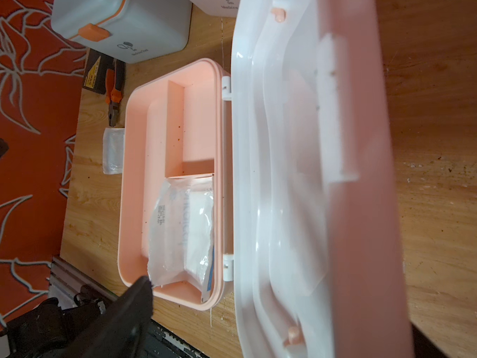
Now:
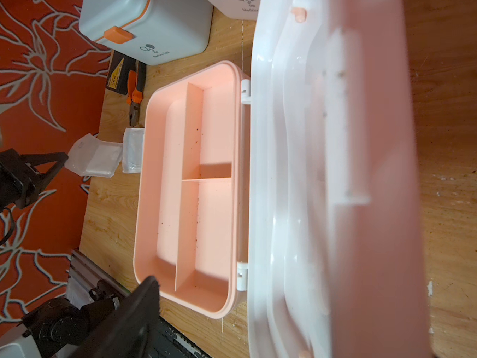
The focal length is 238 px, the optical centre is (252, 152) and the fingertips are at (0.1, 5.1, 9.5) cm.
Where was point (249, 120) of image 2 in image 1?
[231, 116]
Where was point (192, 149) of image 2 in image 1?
[175, 147]
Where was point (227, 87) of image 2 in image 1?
[208, 84]
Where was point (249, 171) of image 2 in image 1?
[232, 165]
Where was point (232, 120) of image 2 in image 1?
[213, 116]
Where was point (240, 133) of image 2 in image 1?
[221, 129]
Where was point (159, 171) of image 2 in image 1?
[141, 170]
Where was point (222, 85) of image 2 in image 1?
[203, 82]
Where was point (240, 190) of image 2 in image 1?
[223, 184]
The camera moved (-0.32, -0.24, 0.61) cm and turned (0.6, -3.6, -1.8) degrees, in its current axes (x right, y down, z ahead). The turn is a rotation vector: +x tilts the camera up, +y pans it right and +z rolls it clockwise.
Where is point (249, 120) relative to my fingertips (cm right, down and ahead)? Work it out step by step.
Match in image 1: (231, 116)
Lens distortion: small
With the camera's turn undone = (231, 116) rotated by (-0.6, 3.6, 1.8) degrees = (247, 118)
Disparity in x = 247 − 249 = -2 px, too small to triangulate
Estimated depth ≈ 22.5 cm
Right of the camera ≈ -0.2 cm
Down from the camera ≈ -2.8 cm
Offset = (right, down, depth) − fingertips = (-0.2, -2.8, 22.5) − (0.1, 5.1, 9.5) = (-0.3, -7.9, 13.0) cm
If I closed now, would that point be between the fingertips? no
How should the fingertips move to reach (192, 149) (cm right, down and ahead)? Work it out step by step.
Match in image 1: (175, 147)
Lens distortion: small
With the camera's turn undone = (175, 147) rotated by (-0.6, 3.6, 1.8) degrees = (191, 147)
Disparity in y = 147 − 149 = -2 px, too small to triangulate
Estimated depth ≈ 27.6 cm
Right of the camera = (x − centre x) × depth ÷ focal length = (192 − 252) × 27.6 ÷ 238 = -7.0 cm
Down from the camera = (y − centre y) × depth ÷ focal length = (149 − 152) × 27.6 ÷ 238 = -0.3 cm
Offset = (right, down, depth) − fingertips = (-7.0, -0.3, 27.6) − (0.1, 5.1, 9.5) = (-7.1, -5.4, 18.1) cm
If I closed now, would that point be between the fingertips? no
